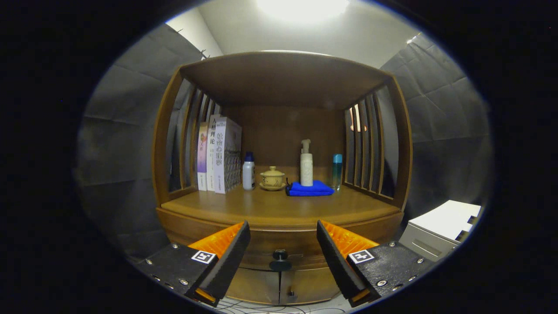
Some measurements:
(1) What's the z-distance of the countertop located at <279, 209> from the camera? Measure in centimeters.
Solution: 29.7cm
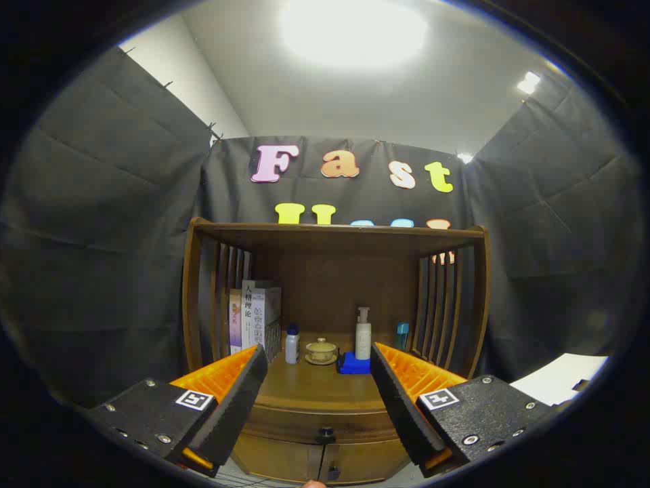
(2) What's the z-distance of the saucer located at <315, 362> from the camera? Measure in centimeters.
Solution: 50.8cm
